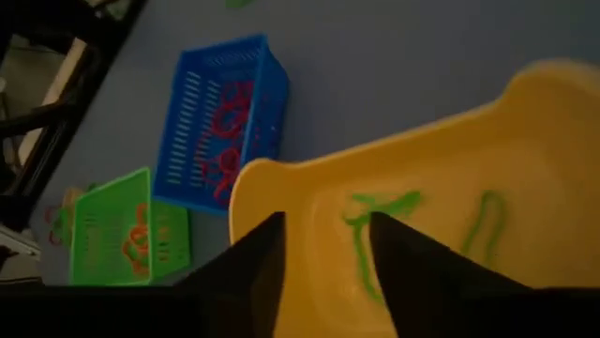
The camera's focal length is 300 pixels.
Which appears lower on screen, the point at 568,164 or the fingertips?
the fingertips
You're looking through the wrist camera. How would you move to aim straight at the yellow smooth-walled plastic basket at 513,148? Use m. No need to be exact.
right: 0.12 metres, up: 0.00 metres
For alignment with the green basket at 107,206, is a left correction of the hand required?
yep
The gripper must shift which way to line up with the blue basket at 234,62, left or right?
left
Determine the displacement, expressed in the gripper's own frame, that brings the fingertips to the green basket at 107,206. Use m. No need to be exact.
left: 0.26 metres, down: 0.12 metres, forward: 0.24 metres
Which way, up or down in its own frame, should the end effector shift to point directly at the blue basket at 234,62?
up
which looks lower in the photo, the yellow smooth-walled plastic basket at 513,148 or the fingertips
the fingertips
